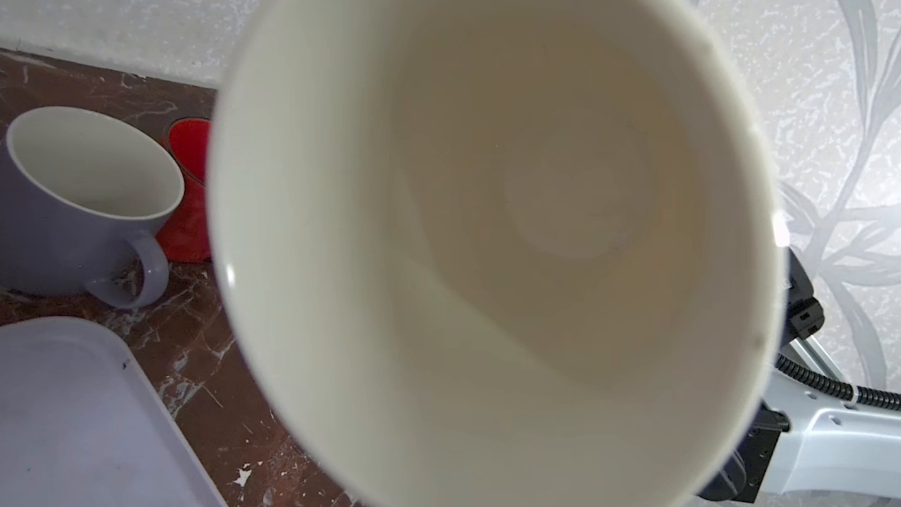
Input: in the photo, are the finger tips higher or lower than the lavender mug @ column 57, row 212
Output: lower
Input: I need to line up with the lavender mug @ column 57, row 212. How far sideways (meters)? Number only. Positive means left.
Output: +0.254
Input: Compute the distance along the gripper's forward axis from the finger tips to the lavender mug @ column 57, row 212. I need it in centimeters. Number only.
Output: 15.9
